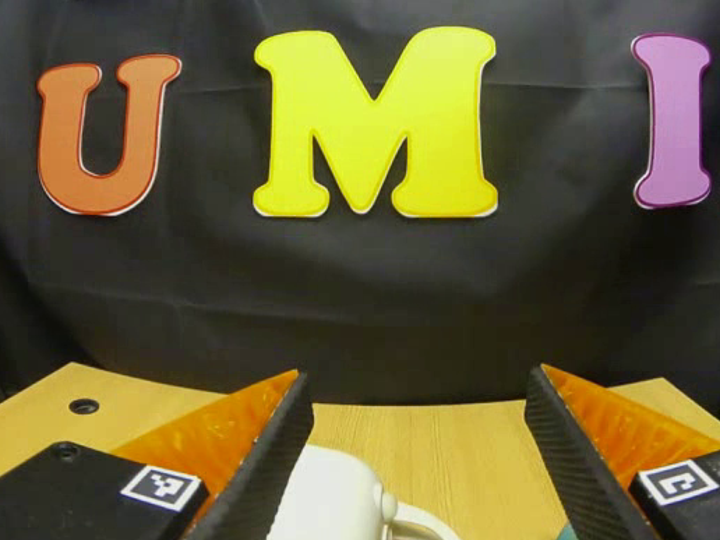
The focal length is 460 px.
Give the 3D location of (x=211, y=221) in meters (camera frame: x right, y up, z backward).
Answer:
(-0.218, 0.073, -0.625)

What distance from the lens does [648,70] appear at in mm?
504

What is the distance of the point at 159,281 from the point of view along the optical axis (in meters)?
0.659

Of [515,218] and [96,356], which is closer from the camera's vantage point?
[515,218]

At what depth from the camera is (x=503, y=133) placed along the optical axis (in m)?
0.553

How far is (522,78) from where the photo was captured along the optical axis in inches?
20.95

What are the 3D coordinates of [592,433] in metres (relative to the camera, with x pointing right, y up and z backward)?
(0.054, -0.049, -0.094)

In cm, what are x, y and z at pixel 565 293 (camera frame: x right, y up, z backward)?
(30.1, -4.9, -61.3)

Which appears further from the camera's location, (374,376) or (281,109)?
(374,376)

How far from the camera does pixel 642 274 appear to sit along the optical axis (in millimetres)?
597

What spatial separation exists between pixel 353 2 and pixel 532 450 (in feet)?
2.469

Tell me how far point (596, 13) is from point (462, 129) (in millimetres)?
309

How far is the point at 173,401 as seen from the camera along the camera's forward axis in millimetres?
659

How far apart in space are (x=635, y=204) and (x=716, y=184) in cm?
17.0

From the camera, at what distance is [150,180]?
62.5 cm

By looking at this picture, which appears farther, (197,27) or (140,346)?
(140,346)

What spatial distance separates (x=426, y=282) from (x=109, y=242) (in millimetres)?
507

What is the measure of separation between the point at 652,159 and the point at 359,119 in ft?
1.441

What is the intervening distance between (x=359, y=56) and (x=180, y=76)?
0.922 ft

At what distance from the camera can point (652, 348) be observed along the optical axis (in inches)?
24.95

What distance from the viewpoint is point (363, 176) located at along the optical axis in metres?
0.584
